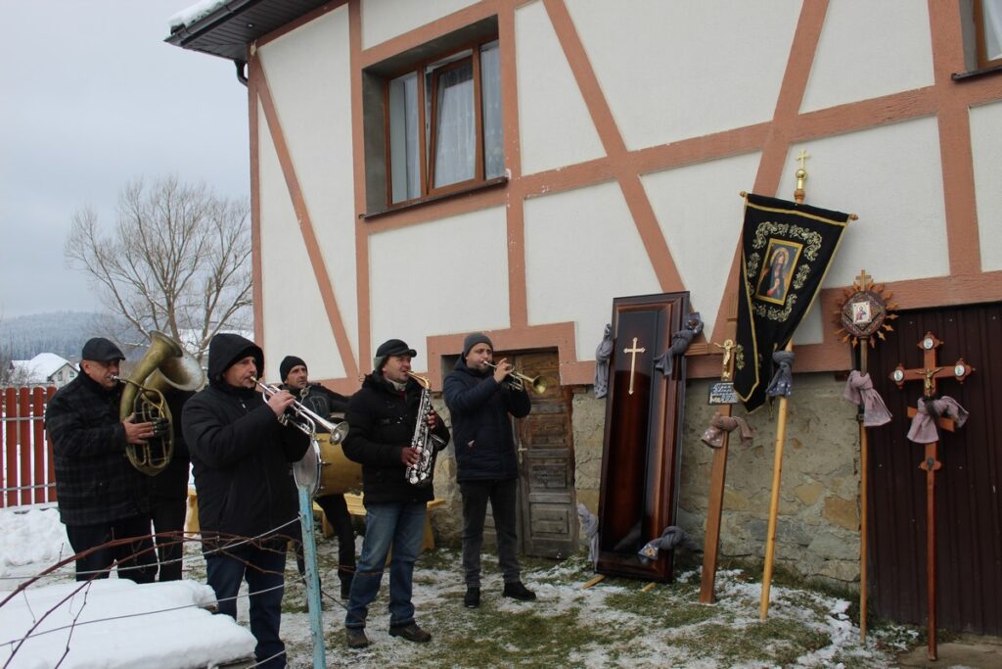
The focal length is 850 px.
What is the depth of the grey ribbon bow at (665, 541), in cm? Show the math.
Edge pixels: (643, 561), (683, 530)
Actual size ≈ 31.8 cm
Size in pixels = √((683 − 643)² + (561 − 530)²) = 51 px
Depth = focal length × actual size ÷ size in pixels = 850 × 31.8 ÷ 51 = 530.0 cm
